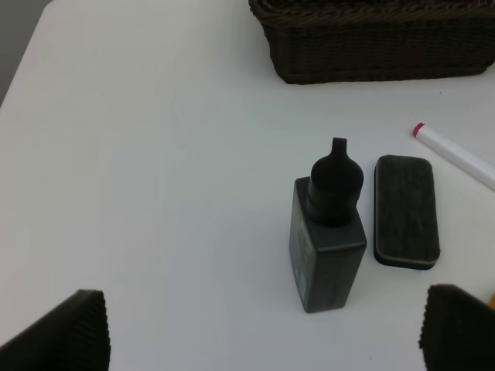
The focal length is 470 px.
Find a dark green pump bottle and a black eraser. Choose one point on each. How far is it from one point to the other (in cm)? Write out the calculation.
Dark green pump bottle: at (329, 233), depth ≈ 30.0 cm
Black eraser: at (406, 211), depth ≈ 40.8 cm
Gap in the image plane ≈ 8.5 cm
Depth gap = 40.8 - 30.0 = 10.8 cm
Straight-line distance = √(gap in the image plane² + depth gap²) = √(8.5² + 10.8²) = 13.7 cm
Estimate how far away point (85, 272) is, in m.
0.41
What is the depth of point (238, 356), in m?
0.36
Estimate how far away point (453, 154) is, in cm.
45.7
